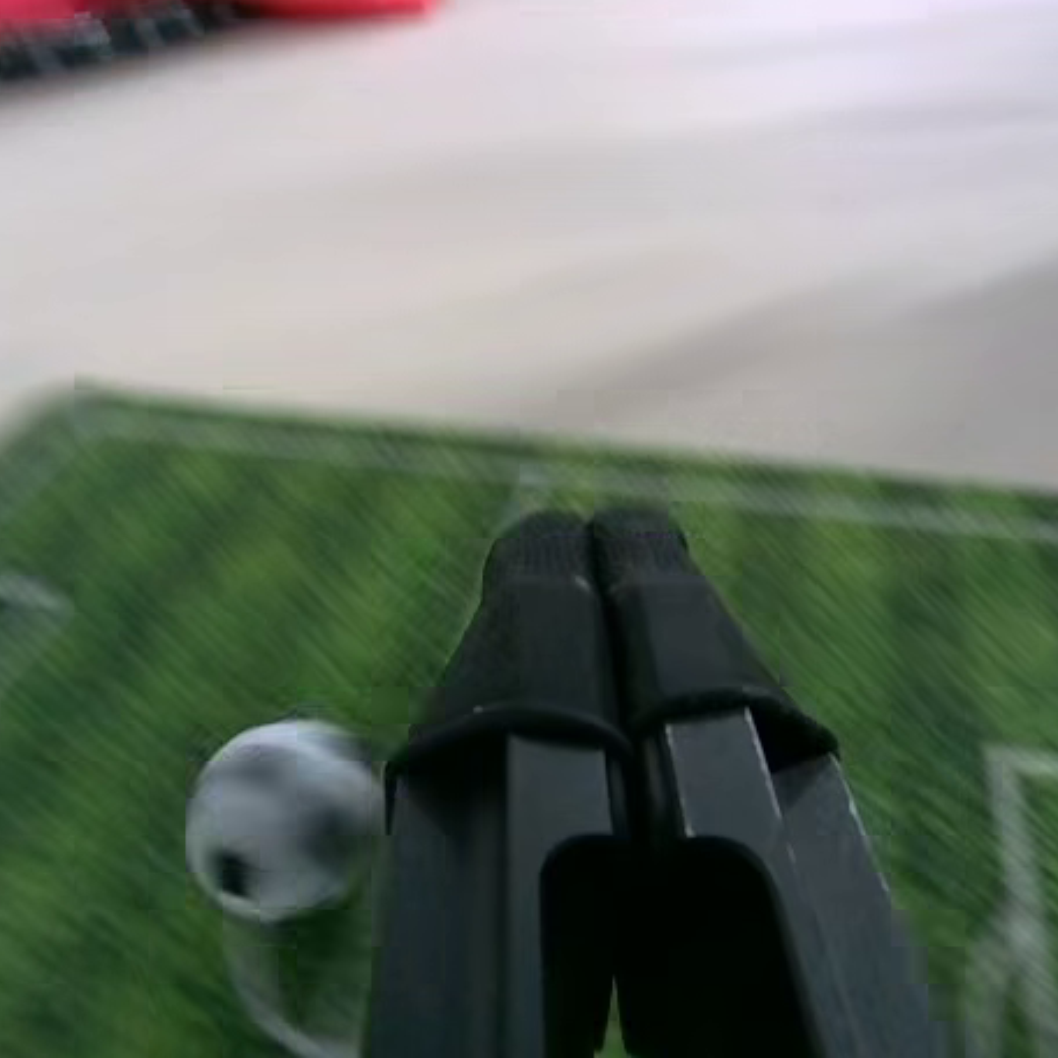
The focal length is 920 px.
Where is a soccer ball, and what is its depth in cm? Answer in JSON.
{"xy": [284, 803], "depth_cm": 10.7}
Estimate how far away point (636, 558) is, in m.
0.08
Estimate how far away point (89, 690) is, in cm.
14.6
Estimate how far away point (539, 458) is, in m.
0.18
